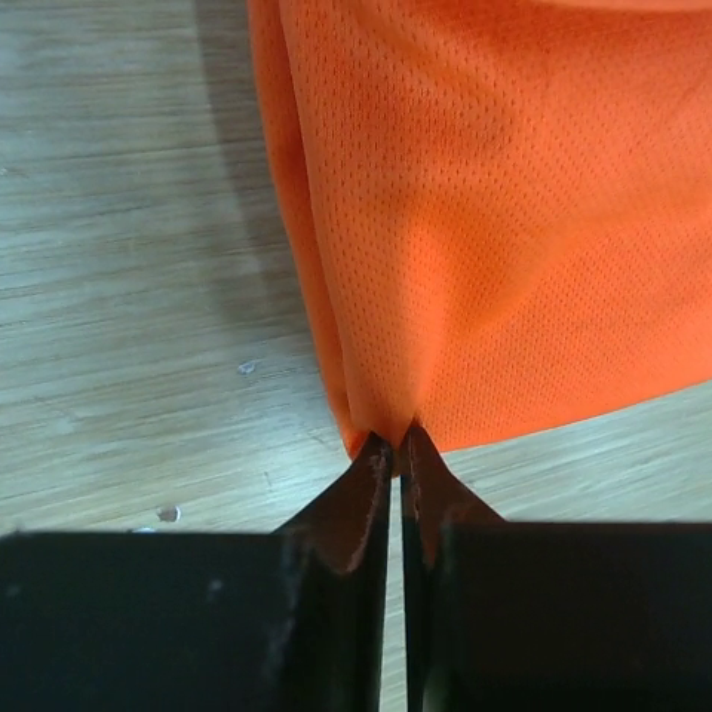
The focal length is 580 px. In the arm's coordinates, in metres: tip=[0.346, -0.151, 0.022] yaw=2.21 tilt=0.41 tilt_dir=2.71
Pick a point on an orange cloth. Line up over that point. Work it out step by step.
Orange cloth: at (567, 211)
Going straight down, the gripper lands at: (385, 403)
Gap right in the image ≈ 0.036 m
Gap up in the image ≈ 0.057 m
Image right, in the arm's axes = (cos(yaw), sin(yaw)) = (cos(2.21), sin(2.21)) = (-0.597, 0.803)
Image up, in the arm's axes = (-sin(yaw), cos(yaw)) = (-0.803, -0.597)
Move = gap right × image right + gap up × image up = 0.036 × (-0.597, 0.803) + 0.057 × (-0.803, -0.597) = (-0.067, -0.005) m
Target = tip + move = (0.346, -0.151) + (-0.067, -0.005) = (0.279, -0.156) m
Length of the move = √((-0.067)² + (-0.005)²) = 0.067 m
Lined up already (within 0.02 m)? 0.067 ≥ 0.02, so no
